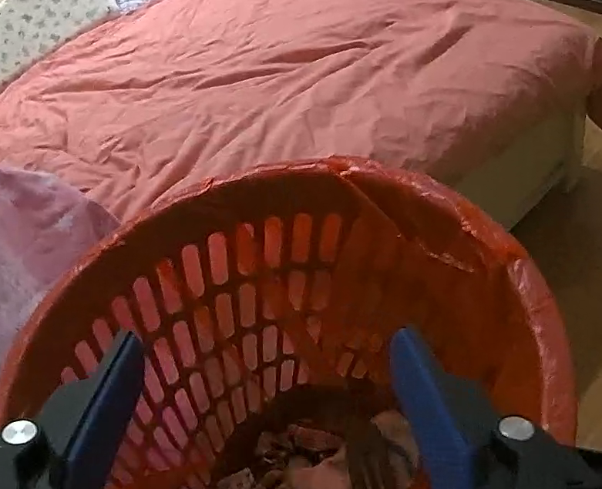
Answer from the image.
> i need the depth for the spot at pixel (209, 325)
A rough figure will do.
Around 34 centimeters.
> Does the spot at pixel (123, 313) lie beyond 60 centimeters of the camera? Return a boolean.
False
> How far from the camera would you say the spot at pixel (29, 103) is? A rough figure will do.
The spot at pixel (29, 103) sits about 137 centimeters away.
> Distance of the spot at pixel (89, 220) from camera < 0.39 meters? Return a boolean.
False
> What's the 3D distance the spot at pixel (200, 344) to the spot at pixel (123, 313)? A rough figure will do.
About 7 centimeters apart.
